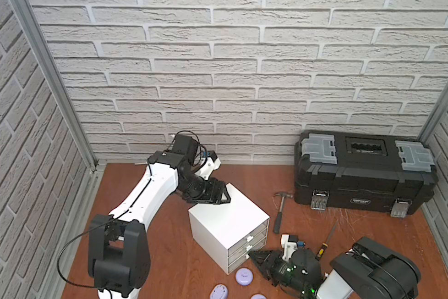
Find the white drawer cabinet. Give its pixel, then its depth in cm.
(231, 232), 87.1 cm
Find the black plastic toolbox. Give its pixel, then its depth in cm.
(393, 175), 96.6 cm
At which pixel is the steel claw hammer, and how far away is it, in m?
(282, 196), 1.120 m
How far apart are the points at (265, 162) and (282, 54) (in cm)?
41.9
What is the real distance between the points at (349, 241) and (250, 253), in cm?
31.9
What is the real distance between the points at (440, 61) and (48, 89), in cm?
115.1
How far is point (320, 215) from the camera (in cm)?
108.2
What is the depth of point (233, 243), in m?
0.851
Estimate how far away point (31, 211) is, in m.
0.901
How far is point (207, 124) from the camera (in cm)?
114.0
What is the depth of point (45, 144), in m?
0.963
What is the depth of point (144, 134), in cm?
116.3
